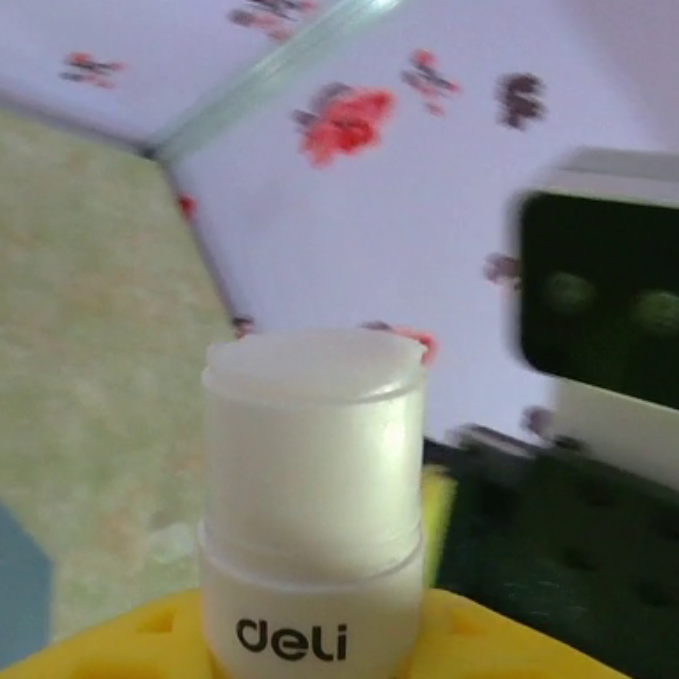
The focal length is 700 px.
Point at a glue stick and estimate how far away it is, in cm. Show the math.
Pixel: (311, 530)
Endpoints: (200, 561), (422, 563)
Apparent size = √((422 − 200)² + (563 − 561)²) = 222 px
Physical size ≈ 2.2 cm
Distance = focal length × physical size / apparent size = 700 × 2.2 / 222 = 6.9 cm
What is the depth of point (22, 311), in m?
0.54
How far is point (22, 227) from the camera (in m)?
0.58
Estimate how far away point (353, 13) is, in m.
0.77
